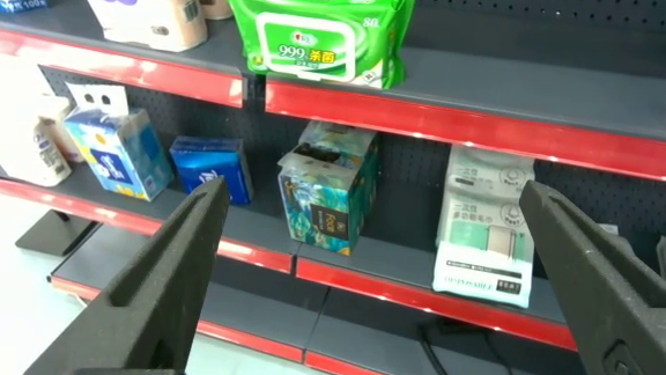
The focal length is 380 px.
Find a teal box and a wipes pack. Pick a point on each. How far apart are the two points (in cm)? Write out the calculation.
Teal box: at (330, 167), depth ≈ 66.5 cm
Wipes pack: at (319, 36), depth ≈ 41.6 cm
Difference across the image ≈ 11.5 cm
Depth difference = 66.5 - 41.6 = 24.9 cm
Distance = √(difference across the image² + depth difference²) = √(11.5² + 24.9²) = 27.4 cm
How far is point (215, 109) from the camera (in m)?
0.930
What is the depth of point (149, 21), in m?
0.496
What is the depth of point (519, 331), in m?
0.712
